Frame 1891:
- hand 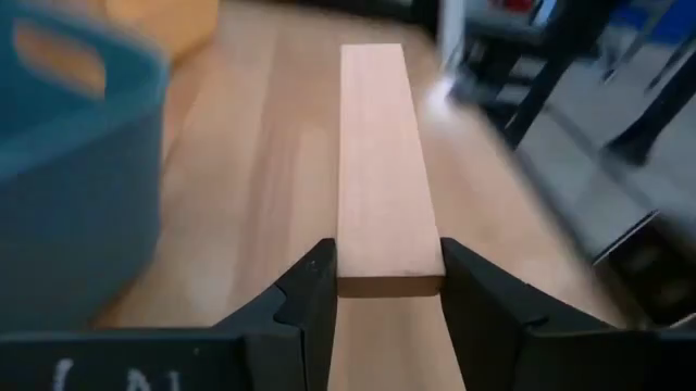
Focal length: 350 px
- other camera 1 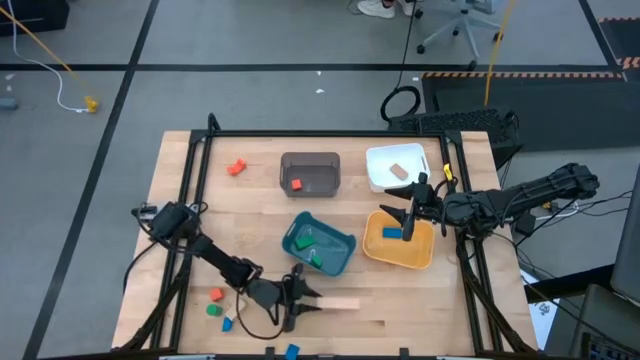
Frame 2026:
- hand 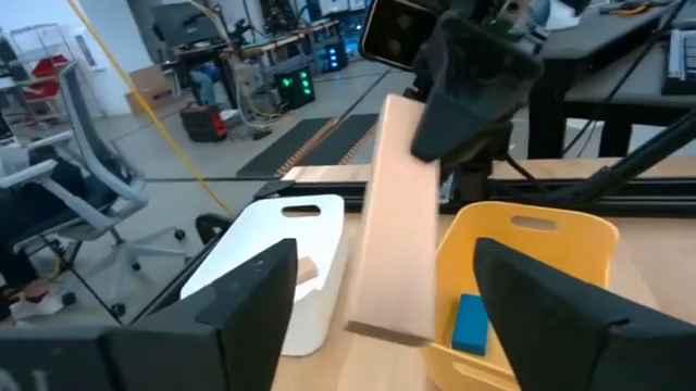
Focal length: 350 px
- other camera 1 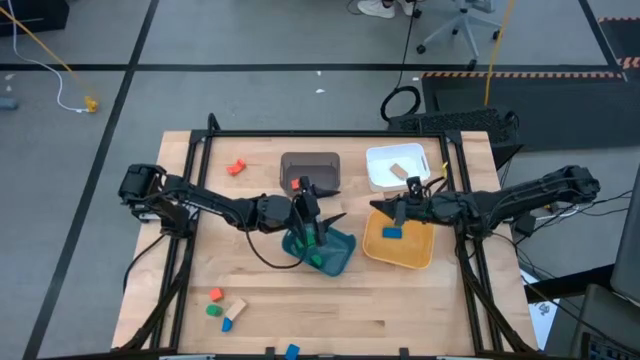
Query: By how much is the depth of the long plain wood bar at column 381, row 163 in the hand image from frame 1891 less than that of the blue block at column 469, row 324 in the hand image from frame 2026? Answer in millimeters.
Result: 205 mm
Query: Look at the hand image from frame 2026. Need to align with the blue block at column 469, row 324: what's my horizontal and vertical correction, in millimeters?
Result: right by 101 mm, then down by 170 mm
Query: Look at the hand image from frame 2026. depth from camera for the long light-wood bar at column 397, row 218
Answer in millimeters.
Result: 149 mm
